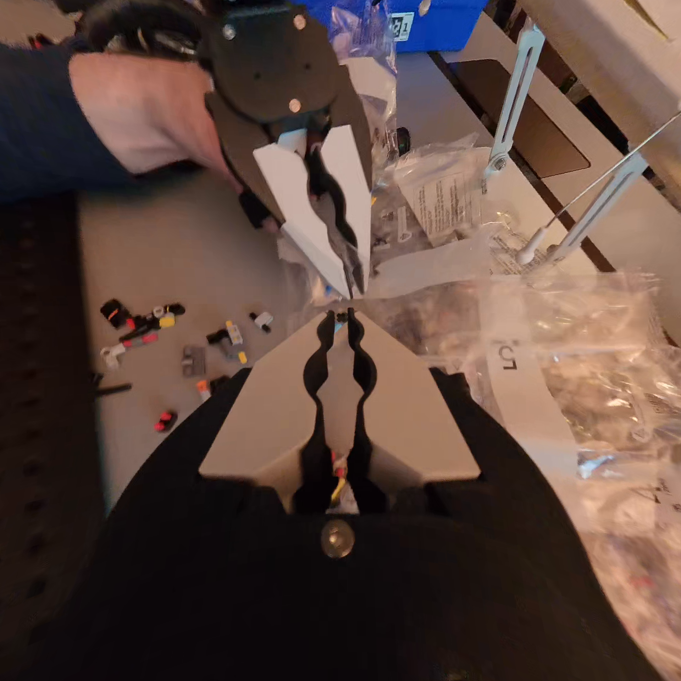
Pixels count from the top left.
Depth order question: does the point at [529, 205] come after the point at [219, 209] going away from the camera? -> Yes.
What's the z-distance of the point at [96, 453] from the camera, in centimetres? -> 19.8
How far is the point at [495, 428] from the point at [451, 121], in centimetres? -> 47.1
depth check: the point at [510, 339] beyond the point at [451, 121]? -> No.
